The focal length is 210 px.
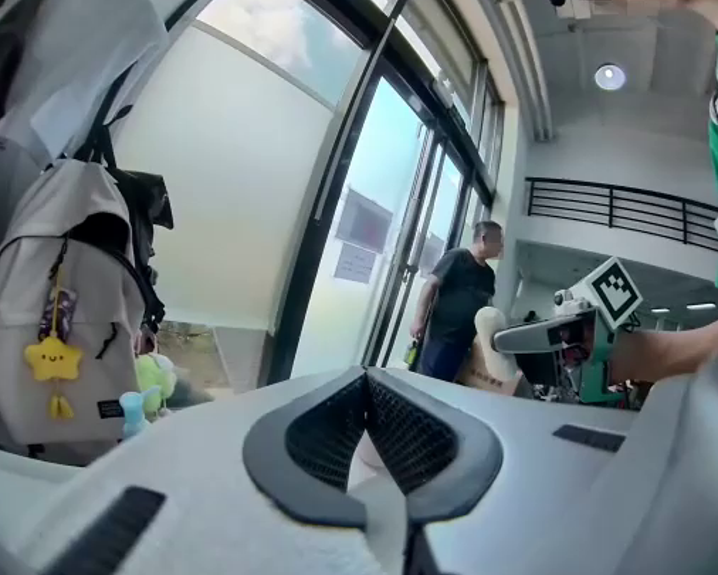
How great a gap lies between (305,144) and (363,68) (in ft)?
1.97

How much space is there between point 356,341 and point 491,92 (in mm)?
4197

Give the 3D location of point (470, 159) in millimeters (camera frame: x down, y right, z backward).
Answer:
(-1351, 1208, -1892)

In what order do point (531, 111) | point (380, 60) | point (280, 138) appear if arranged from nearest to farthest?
point (280, 138), point (380, 60), point (531, 111)

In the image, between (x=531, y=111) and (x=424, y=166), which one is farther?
(x=531, y=111)

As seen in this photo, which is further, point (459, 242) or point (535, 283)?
point (535, 283)

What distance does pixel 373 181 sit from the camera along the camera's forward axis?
1238 millimetres

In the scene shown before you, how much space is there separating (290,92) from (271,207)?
589 millimetres

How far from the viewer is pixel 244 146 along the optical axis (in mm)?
739

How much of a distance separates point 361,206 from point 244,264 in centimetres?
73.5

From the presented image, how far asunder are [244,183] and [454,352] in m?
1.47

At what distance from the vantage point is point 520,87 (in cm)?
204.7

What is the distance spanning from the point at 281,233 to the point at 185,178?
489 mm

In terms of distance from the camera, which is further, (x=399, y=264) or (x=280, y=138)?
(x=399, y=264)

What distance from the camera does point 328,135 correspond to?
945 mm

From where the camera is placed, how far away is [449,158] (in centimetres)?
173.8

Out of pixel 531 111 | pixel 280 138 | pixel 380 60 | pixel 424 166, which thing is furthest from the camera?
pixel 531 111

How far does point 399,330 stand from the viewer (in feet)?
6.13

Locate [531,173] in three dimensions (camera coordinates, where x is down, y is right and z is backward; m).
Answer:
(-2.081, 3.318, -3.055)

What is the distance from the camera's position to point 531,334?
0.20 meters

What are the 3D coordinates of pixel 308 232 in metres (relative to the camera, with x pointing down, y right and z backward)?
(-0.263, -0.243, -0.988)

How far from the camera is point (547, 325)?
7.64 inches

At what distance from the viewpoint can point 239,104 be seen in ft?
2.13
